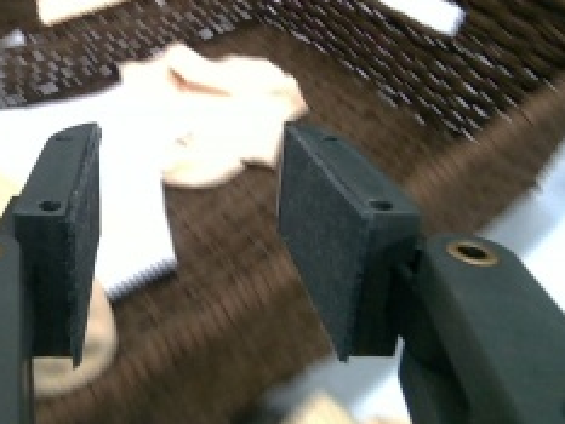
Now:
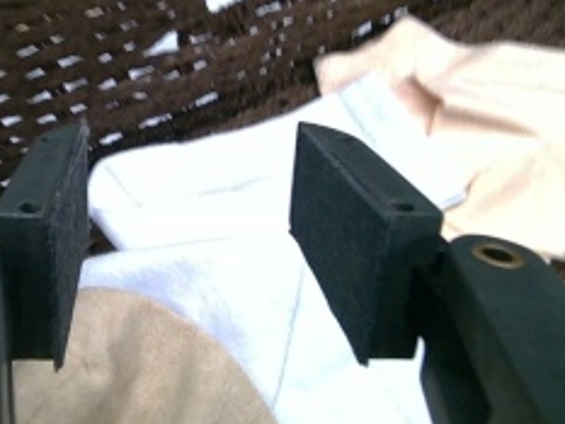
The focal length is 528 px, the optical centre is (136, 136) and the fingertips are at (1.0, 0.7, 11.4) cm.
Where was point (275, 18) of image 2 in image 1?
[86, 31]
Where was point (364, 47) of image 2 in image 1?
[151, 58]
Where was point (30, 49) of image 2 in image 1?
out of view
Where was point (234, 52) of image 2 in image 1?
[61, 50]
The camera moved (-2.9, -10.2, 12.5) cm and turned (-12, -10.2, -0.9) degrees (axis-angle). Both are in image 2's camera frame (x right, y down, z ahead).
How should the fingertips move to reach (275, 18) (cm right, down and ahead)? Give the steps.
Same point in image 1: (86, 31)
Lens distortion: small
Corrected for the turn = (86, 31) rotated by (12, 10.2, 0.9) degrees = (183, -91)
Shift in y = -91 - 18 = -109 px
Pixels from centre = -91 - 136 = -227 px
Depth = (focal length × move down - pixels from centre × move ahead) / shift = (528 × (-10.2) - (-227) × 12.5) / (-109) = (-5385.6 - (-2837.5)) / (-109) = -2548.1 / (-109) = 23.4 cm
Right of the camera = (x - centre x) × depth / focal length = (275 - 136) × 23.4 / 528 = 6.2 cm
Down from the camera = (y - centre y) × depth / focal length = (18 - 136) × 23.4 / 528 = -5.2 cm
From the fingertips = (right, down, depth) - fingertips = (6.2, -5.2, 23.4) - (1.0, 0.7, 11.4) = (5.2, -5.9, 12.0) cm
If I closed now, would that point be between the fingertips? no
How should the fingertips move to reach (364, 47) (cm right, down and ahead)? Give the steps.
Same point in image 1: (151, 58)
Lens distortion: small
Corrected for the turn = (151, 58) rotated by (12, 10.2, 0.9) degrees = (253, -63)
Shift in x = 253 - 364 = -111 px
Pixels from centre = 253 - 136 = 117 px
Depth = (focal length × move right - pixels from centre × move ahead) / shift = (528 × (-2.9) - 117 × 12.5) / (-111) = (-1531.2 - 1462.5) / (-111) = -2993.7 / (-111) = 27.0 cm
Right of the camera = (x - centre x) × depth / focal length = (364 - 136) × 27.0 / 528 = 11.7 cm
Down from the camera = (y - centre y) × depth / focal length = (47 - 136) × 27.0 / 528 = -4.6 cm
From the fingertips = (right, down, depth) - fingertips = (11.7, -4.6, 27.0) - (1.0, 0.7, 11.4) = (10.7, -5.3, 15.6) cm
If I closed now, would that point be between the fingertips? no
